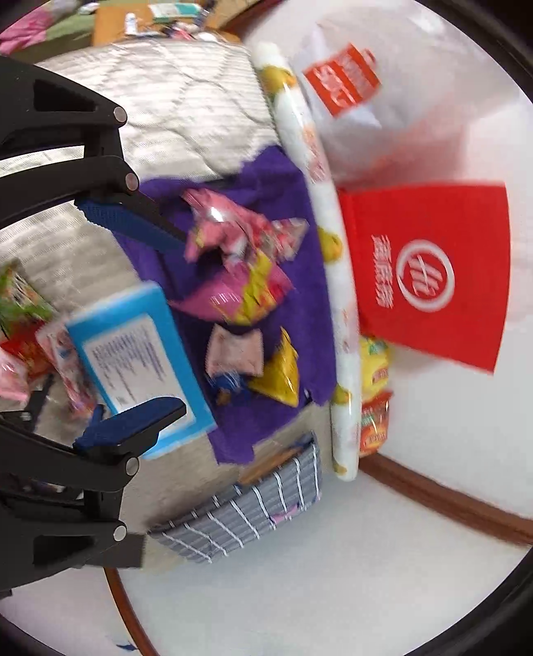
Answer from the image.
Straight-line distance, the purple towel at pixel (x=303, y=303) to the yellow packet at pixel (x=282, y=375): 4.2 inches.
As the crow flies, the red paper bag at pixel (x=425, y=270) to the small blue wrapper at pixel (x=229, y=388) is 11.2 inches.
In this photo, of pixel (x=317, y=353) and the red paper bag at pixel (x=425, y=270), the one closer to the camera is the red paper bag at pixel (x=425, y=270).
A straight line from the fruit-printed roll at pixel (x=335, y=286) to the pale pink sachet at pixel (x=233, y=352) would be 6.4 inches long.
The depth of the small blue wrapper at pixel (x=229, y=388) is 11.8 inches.
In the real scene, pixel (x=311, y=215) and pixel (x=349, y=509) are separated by 28.4 inches, point to point.
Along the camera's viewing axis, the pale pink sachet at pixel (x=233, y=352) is 11.0 inches out.
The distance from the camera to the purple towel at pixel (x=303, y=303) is 13.6 inches.
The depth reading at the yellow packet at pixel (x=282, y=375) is 11.9 inches.
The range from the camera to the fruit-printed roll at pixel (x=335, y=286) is 12.6 inches.
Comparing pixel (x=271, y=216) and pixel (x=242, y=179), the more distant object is pixel (x=271, y=216).
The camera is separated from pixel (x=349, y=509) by 20.3 inches.
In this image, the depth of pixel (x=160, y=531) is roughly 11.2 inches.
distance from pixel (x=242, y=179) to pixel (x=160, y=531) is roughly 20.0 inches
